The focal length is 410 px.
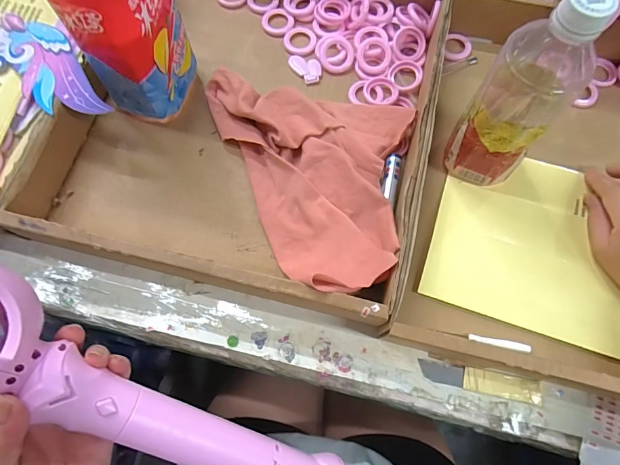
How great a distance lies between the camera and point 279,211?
39.3 cm

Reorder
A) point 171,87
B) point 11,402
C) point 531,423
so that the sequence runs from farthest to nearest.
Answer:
point 171,87 → point 531,423 → point 11,402

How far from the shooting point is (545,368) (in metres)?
0.303

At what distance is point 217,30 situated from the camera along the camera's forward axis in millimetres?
483

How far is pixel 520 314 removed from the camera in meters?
0.365

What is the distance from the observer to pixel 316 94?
0.449 m

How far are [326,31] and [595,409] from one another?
0.464 m

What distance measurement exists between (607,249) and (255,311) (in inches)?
12.69

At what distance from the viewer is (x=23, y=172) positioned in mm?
360

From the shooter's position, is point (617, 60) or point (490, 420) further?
point (617, 60)

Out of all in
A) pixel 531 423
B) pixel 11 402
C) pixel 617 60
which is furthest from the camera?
pixel 617 60

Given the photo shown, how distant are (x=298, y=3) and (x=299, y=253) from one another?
0.306 metres

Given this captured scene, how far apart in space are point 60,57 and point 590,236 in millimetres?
542

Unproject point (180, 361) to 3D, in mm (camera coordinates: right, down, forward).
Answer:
(-337, 336, 1040)

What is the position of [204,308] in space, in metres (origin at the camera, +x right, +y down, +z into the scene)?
(-0.099, 0.071, 0.375)

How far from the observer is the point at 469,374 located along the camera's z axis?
0.354 meters

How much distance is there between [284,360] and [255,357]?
0.026 meters

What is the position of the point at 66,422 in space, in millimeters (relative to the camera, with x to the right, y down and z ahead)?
(-145, 113, 236)

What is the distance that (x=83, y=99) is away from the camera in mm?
382

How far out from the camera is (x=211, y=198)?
407 millimetres

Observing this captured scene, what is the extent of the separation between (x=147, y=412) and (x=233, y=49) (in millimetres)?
392

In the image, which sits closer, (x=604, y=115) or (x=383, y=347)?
(x=383, y=347)

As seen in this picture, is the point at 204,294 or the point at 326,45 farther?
the point at 326,45
